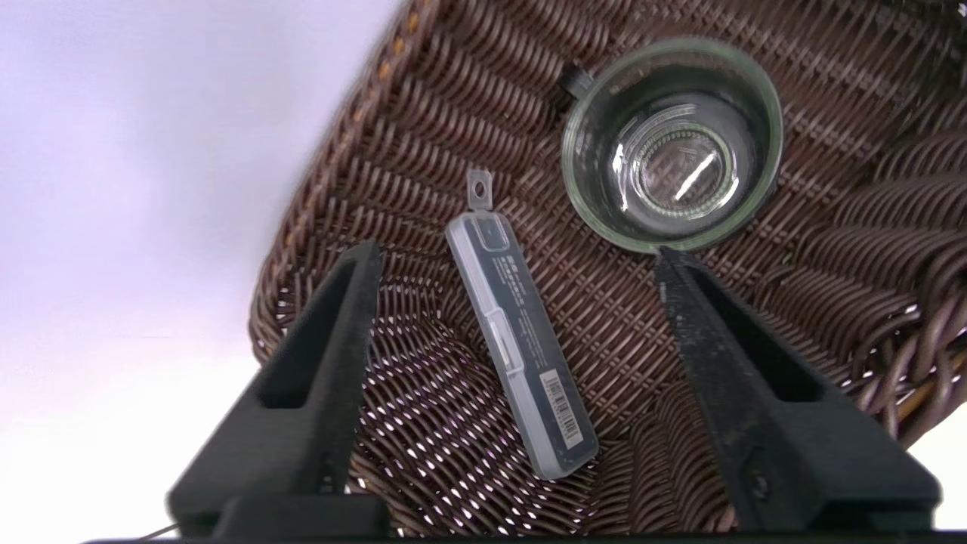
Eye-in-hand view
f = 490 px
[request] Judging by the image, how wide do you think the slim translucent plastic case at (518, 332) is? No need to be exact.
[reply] 31 mm
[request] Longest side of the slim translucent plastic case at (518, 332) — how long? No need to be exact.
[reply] 130 mm
